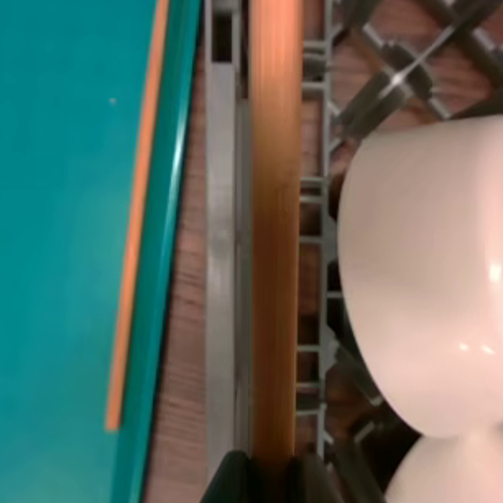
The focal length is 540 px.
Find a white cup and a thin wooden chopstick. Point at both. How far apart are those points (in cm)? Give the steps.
White cup: at (469, 278), depth ≈ 14.9 cm
Thin wooden chopstick: at (148, 114), depth ≈ 25.8 cm
Gap across the image ≈ 14.1 cm
Depth gap = 25.8 - 14.9 = 10.9 cm
Distance = √(gap across the image² + depth gap²) = √(14.1² + 10.9²) = 17.8 cm
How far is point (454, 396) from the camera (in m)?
0.17
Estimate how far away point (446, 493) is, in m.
0.18
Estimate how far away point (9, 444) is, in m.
0.27
